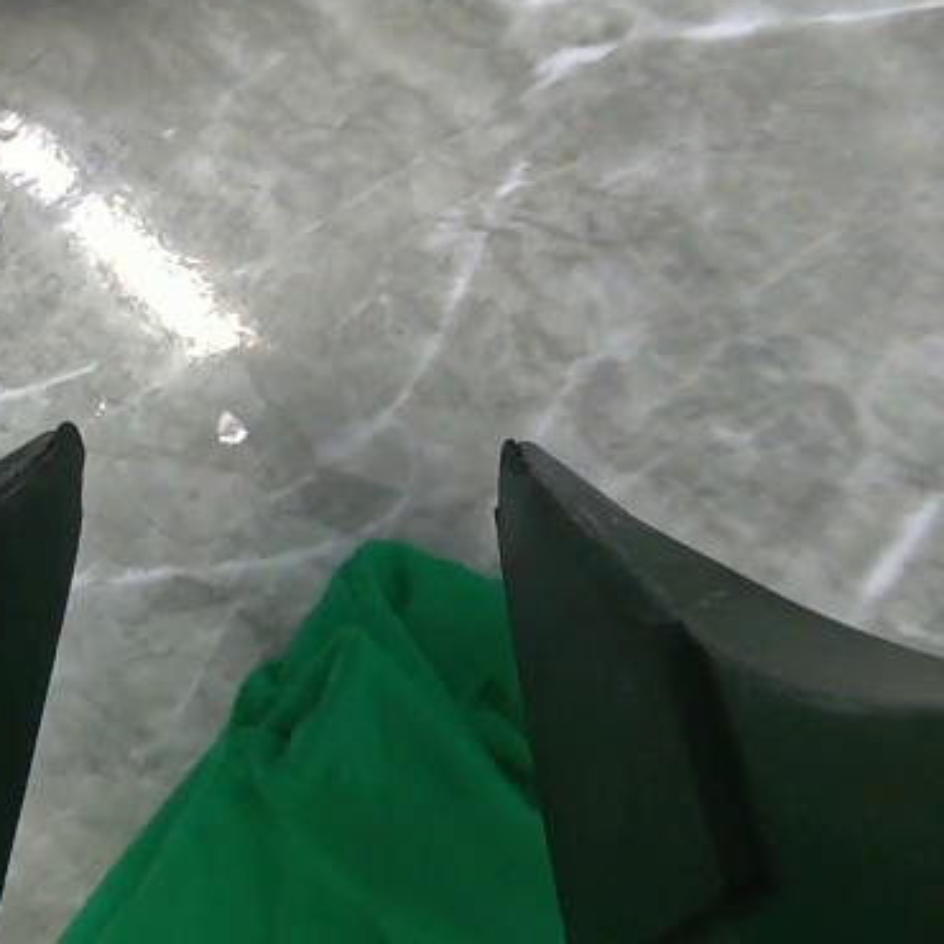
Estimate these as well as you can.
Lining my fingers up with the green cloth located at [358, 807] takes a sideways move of 0.5 in to the right.
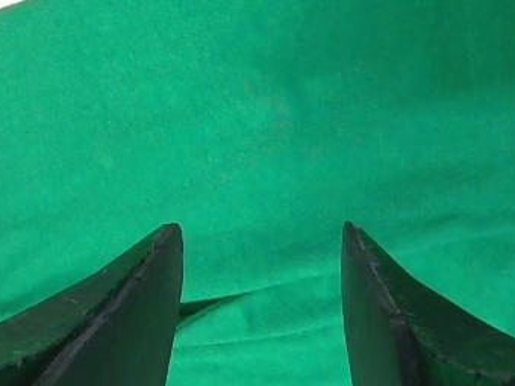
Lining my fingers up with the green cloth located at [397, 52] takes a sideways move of 1.6 in to the right.
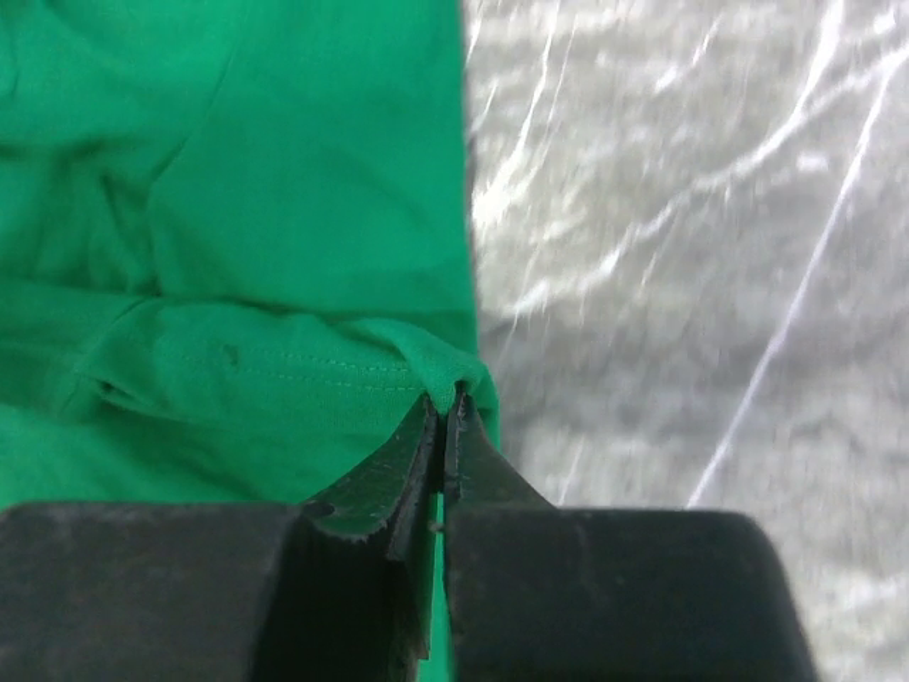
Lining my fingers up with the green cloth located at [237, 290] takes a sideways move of 2.9 in to the left.
